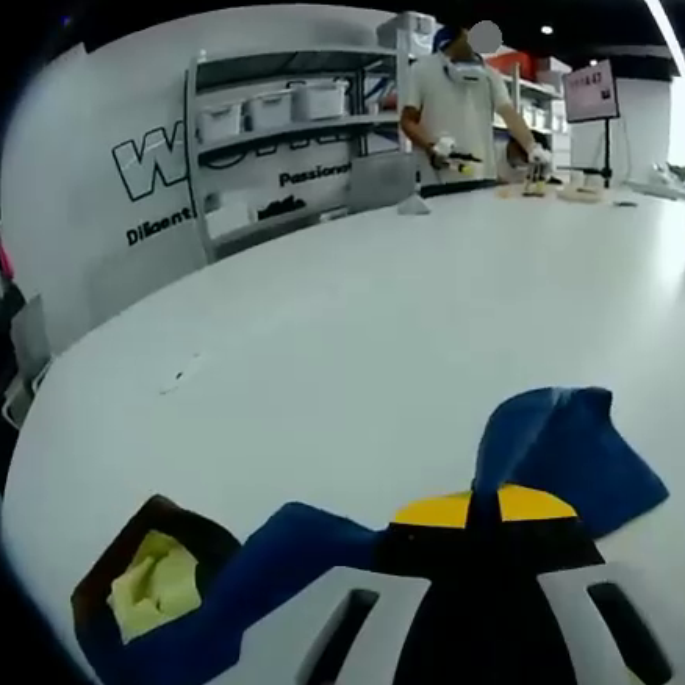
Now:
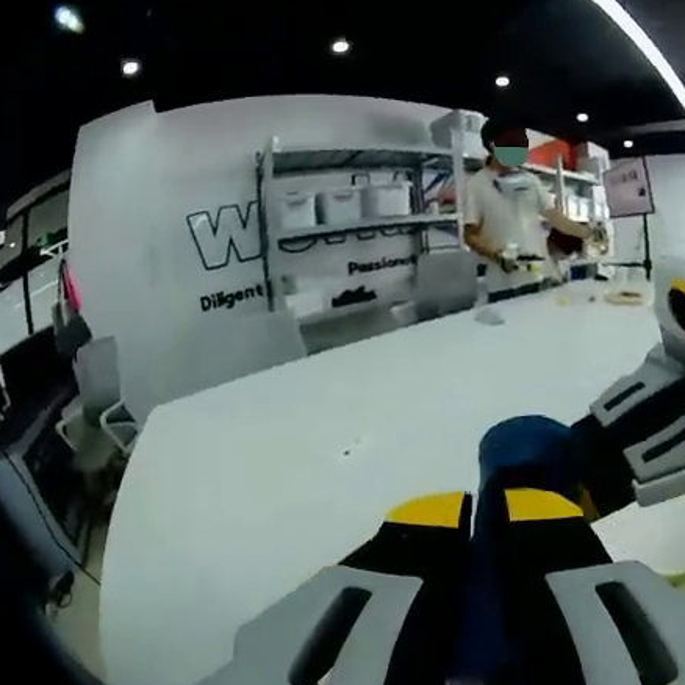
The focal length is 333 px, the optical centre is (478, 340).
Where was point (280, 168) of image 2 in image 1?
[208, 82]
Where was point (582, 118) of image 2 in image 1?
[547, 30]
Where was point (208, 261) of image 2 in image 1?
[134, 192]
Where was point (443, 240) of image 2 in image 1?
[382, 145]
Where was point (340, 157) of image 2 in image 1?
[272, 63]
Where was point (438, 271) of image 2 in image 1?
[374, 174]
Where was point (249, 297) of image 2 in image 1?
[176, 223]
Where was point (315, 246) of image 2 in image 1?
[244, 160]
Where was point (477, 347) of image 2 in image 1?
[388, 237]
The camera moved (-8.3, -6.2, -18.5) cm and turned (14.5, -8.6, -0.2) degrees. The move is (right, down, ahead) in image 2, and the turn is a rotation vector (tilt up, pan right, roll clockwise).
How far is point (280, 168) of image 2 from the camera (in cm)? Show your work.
In image 1: (208, 82)
Lens distortion: too large to triangulate
Estimated depth ≈ 189.9 cm
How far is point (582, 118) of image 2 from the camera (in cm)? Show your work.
In image 1: (547, 30)
Lens distortion: too large to triangulate
Estimated depth ≈ 402.1 cm
